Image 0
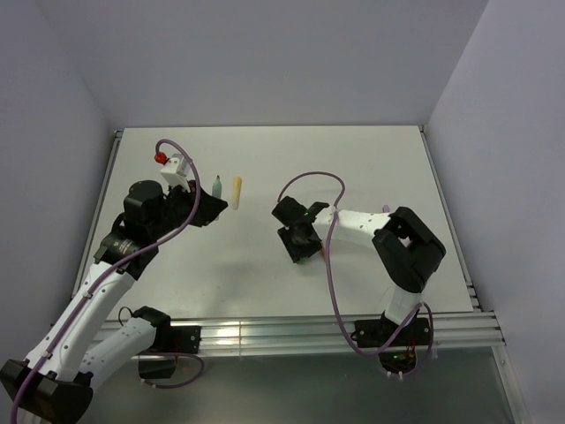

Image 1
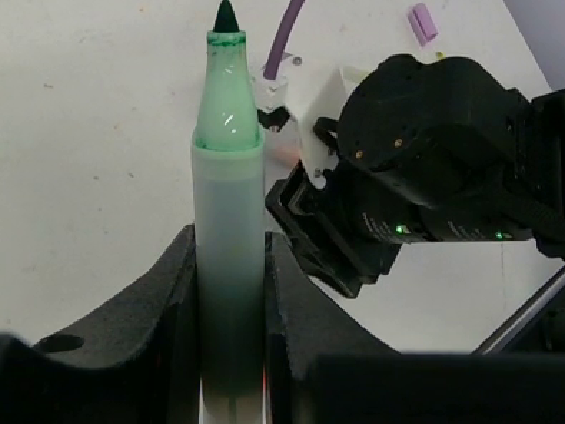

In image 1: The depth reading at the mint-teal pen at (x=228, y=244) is 4.3 in.
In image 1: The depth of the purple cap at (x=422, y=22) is 24.1 in.
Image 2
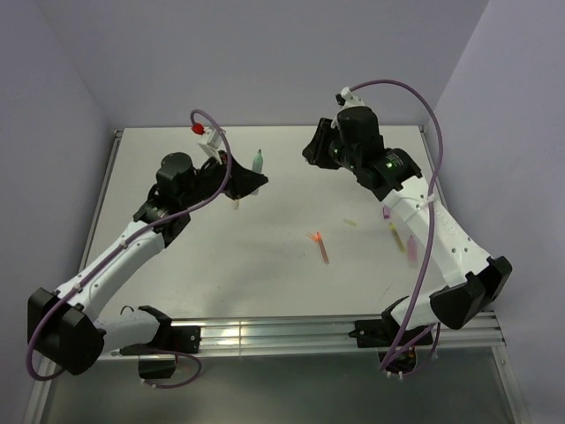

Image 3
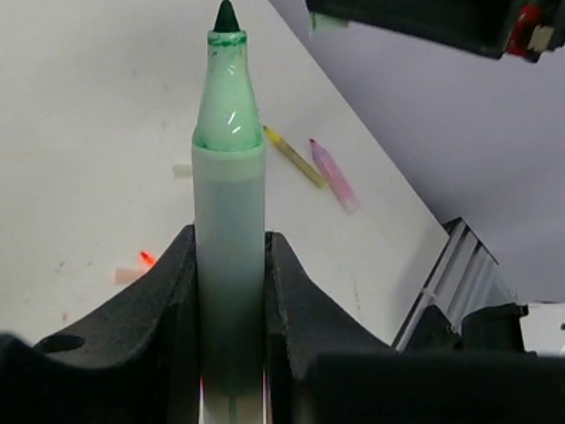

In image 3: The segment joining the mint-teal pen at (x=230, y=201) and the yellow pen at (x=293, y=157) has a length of 21.8 in.
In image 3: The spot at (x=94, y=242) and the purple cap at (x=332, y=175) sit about 12.8 in from each other.
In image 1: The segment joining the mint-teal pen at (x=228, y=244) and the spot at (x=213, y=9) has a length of 16.7 in.
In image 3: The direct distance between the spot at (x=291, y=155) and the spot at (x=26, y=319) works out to 13.8 in.
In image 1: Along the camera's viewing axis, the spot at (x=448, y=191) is 10.5 in out.
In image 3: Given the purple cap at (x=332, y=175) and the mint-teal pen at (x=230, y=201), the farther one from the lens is the purple cap.
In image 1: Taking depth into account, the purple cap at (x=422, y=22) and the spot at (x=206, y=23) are 10.3 in apart.
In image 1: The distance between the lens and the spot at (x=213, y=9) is 19.1 in.
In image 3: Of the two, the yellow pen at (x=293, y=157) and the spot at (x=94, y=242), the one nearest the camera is the spot at (x=94, y=242).
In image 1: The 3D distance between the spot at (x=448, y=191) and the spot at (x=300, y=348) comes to 8.1 in.
